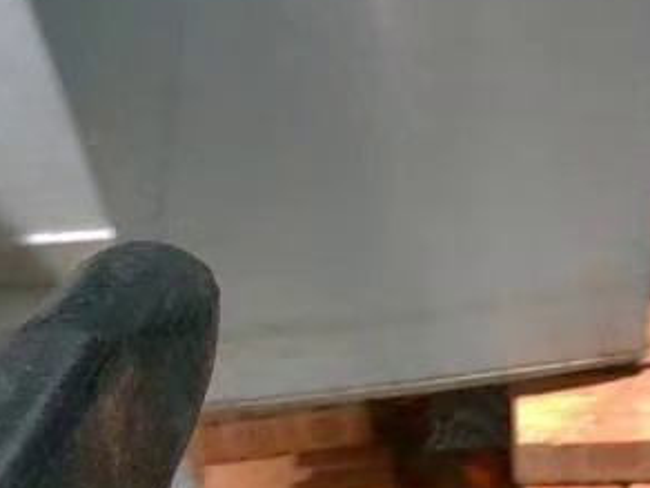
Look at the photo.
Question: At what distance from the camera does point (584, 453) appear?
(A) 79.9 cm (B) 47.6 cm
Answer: A

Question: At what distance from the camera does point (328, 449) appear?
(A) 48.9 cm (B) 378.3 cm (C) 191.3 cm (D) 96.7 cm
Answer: D

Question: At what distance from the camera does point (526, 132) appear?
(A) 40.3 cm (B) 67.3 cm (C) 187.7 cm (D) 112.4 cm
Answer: B

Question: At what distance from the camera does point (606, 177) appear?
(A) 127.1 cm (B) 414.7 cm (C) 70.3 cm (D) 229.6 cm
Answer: C

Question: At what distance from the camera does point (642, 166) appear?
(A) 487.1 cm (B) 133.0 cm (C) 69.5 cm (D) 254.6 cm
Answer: C

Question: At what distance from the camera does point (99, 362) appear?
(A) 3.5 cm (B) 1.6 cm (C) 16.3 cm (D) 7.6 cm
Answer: D

